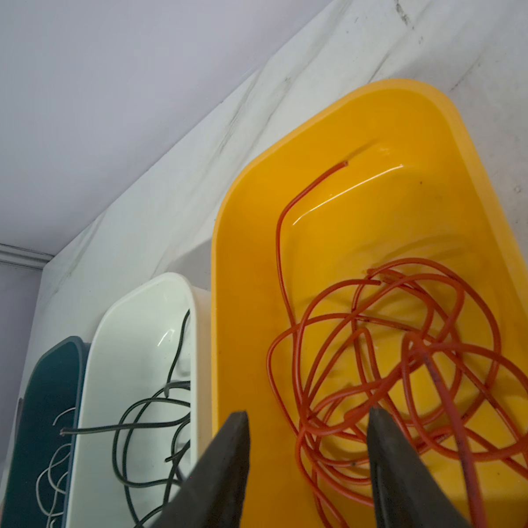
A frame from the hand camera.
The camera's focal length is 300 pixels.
Is the yellow-orange bin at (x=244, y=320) on the left or right of the gripper as seen in the photo?
Answer: Left
After a 5 centimeters push forward along its pointing axis, is the end effector still shy of the yellow-orange bin? True or false?
Answer: True
